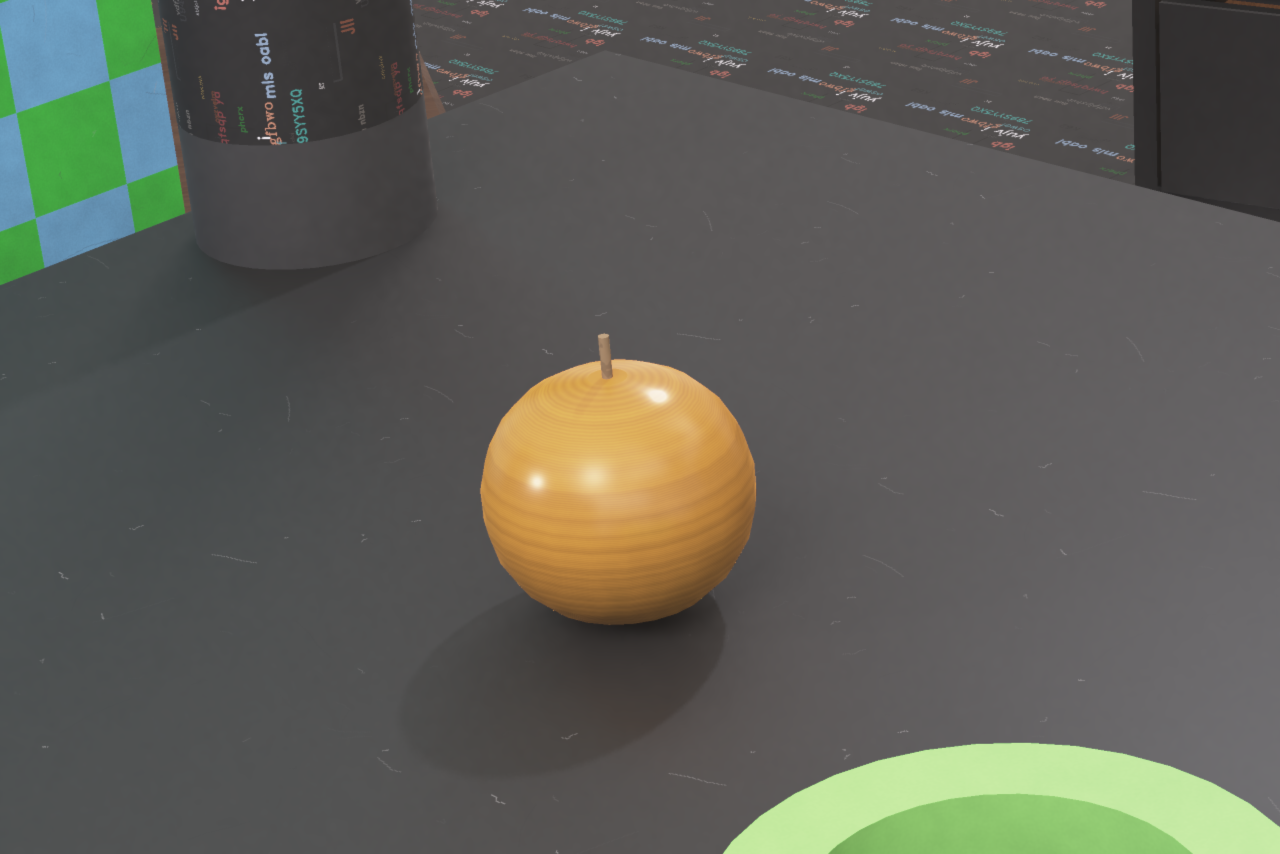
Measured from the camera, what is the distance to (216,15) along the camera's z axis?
890 mm

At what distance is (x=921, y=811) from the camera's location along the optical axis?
0.584 metres

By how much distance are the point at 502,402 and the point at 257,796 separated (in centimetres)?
19.5

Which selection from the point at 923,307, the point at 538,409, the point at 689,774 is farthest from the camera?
the point at 923,307

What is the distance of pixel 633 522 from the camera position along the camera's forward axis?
0.673m

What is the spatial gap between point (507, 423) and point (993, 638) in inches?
4.72

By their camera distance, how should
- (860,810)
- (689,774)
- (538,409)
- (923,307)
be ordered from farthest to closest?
(923,307) → (538,409) → (689,774) → (860,810)

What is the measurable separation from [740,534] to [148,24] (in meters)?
0.692

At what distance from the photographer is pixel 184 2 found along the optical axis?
89.5cm

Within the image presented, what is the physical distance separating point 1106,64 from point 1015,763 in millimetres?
2823

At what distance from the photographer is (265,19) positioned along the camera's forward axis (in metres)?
0.887

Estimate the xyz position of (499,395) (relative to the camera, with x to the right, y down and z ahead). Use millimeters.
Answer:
(-38, -9, 827)

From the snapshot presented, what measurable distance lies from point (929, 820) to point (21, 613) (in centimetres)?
25.6

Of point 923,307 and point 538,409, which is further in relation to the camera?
point 923,307

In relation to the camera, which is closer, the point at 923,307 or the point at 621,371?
the point at 621,371

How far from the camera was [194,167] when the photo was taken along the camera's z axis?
92.5 centimetres

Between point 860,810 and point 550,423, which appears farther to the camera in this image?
point 550,423

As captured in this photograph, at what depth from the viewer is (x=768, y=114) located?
1.008 meters

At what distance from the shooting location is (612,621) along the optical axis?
2.274 feet

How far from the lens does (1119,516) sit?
0.734m

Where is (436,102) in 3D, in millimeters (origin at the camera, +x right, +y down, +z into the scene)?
(-135, -215, 2028)

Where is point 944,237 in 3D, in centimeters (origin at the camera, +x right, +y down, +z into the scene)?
(9.0, -5.6, 90.0)

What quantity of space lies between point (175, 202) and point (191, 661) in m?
0.664
